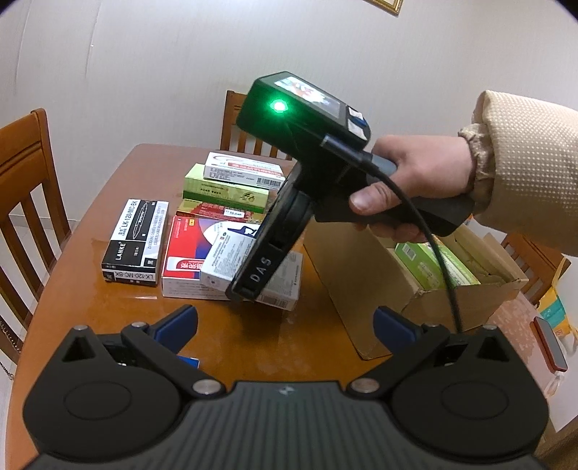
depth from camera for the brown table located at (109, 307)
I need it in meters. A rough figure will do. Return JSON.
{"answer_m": 0.22}

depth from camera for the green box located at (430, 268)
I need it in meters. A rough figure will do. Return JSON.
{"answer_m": 0.39}

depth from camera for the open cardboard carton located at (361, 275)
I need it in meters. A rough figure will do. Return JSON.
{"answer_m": 0.27}

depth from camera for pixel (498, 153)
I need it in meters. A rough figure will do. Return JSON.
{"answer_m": 0.14}

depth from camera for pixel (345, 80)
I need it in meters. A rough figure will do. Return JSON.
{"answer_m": 1.11}

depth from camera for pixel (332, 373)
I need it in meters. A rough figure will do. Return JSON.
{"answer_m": 0.23}

